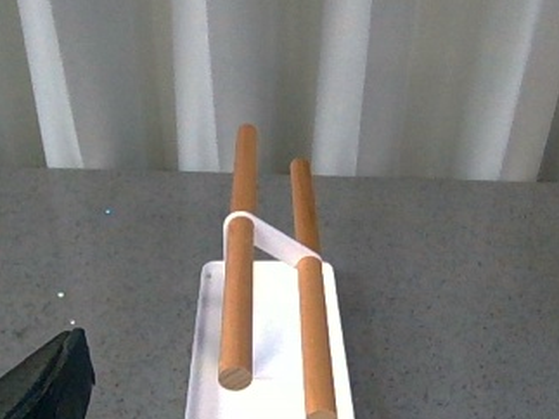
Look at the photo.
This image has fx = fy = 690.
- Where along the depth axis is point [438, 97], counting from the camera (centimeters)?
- 71.6 cm
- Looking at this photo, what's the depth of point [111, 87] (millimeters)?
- 705 mm
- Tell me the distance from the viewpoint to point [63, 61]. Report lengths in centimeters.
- 65.4 cm
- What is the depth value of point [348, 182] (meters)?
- 0.735 m
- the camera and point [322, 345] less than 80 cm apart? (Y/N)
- Y
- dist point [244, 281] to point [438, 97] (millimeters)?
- 429 mm
